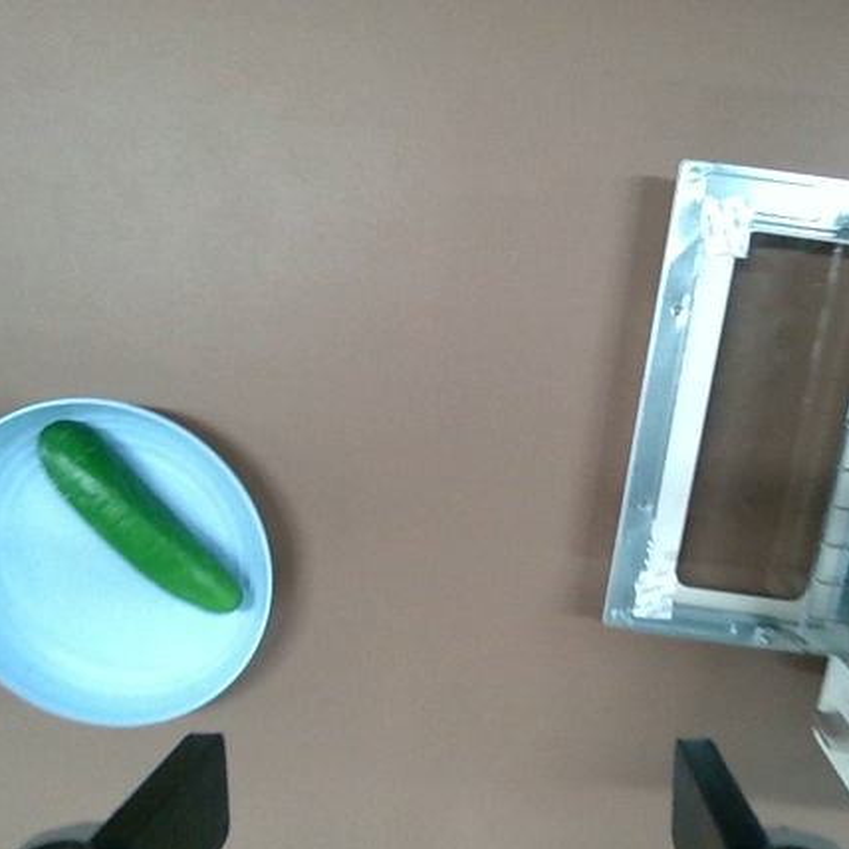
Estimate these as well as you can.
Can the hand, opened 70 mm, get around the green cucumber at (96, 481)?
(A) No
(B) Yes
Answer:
(B)
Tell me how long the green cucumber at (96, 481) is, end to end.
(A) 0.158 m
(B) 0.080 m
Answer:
(A)
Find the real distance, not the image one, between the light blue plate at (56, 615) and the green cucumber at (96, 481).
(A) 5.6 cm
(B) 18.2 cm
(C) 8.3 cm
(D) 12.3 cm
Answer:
(D)
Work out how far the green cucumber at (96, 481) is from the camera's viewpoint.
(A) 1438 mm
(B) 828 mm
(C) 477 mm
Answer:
(C)
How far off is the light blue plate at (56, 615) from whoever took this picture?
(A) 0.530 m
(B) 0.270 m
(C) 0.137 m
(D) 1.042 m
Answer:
(A)
